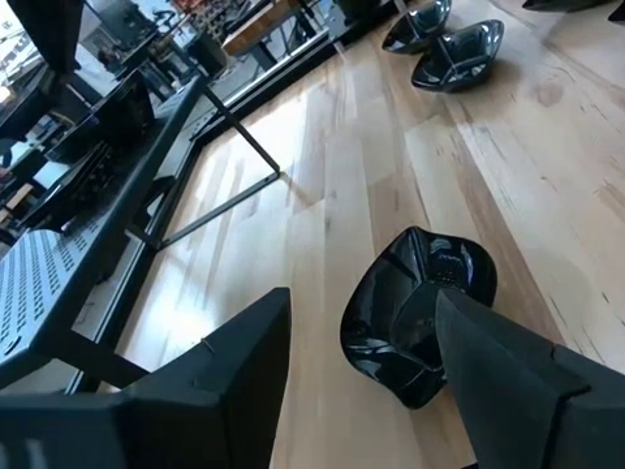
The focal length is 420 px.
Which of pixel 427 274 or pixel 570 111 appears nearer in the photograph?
pixel 427 274

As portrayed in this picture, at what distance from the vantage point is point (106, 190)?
31.0 centimetres

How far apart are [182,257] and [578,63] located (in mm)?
441

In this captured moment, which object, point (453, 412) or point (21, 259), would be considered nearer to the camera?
point (453, 412)

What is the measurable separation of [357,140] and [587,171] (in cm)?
23.9

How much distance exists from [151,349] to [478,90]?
38.5 centimetres

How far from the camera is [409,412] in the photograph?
20.6cm

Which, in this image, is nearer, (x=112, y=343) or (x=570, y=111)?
(x=570, y=111)

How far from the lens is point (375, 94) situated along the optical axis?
1.587 ft

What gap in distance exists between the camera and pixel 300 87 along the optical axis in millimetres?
678

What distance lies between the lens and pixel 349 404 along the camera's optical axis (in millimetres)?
232

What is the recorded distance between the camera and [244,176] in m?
0.567

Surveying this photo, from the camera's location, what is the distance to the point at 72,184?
30.1cm

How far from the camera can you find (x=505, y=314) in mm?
208

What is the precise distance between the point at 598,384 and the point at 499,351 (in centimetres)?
1.6

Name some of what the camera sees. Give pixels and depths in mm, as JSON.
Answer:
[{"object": "black dish", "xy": [418, 313], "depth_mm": 235}]

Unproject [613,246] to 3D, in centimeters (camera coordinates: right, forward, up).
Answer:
(14.5, 19.5, -0.6)

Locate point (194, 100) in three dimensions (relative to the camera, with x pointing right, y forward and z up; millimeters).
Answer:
(-109, 397, 124)
